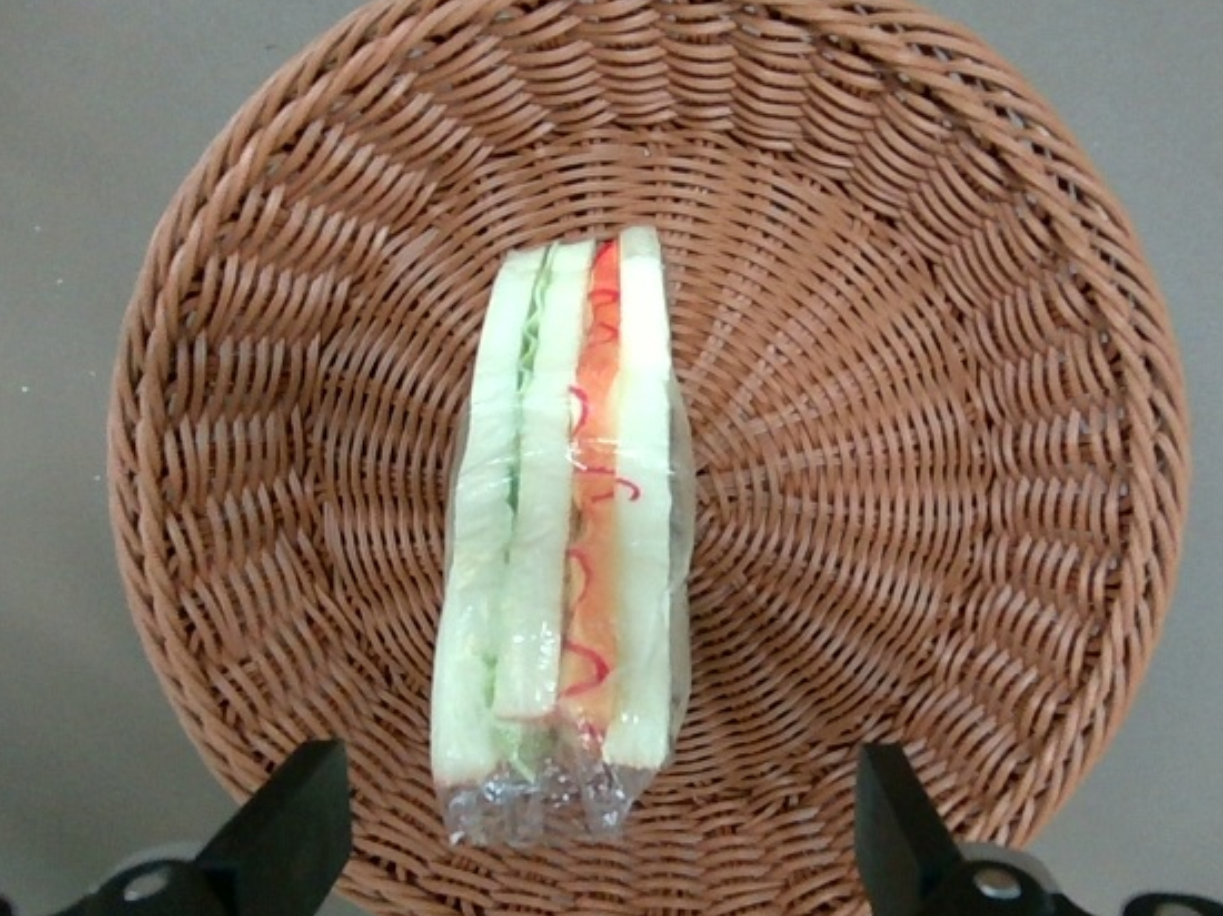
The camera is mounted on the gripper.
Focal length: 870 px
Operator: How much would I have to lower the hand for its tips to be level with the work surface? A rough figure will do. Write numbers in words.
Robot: Thirteen centimetres.
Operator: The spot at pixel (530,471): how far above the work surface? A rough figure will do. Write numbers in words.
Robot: Nine centimetres.
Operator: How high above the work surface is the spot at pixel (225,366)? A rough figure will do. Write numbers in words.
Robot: Four centimetres.
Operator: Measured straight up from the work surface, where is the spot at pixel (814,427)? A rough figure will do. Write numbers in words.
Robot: Two centimetres.
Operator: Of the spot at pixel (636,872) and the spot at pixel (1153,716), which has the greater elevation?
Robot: The spot at pixel (636,872).
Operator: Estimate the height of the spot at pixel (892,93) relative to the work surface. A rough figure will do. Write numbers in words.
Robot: Five centimetres.
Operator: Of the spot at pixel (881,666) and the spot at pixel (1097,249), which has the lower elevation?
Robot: The spot at pixel (881,666).
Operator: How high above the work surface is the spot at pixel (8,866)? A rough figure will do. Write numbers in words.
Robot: Zero centimetres.
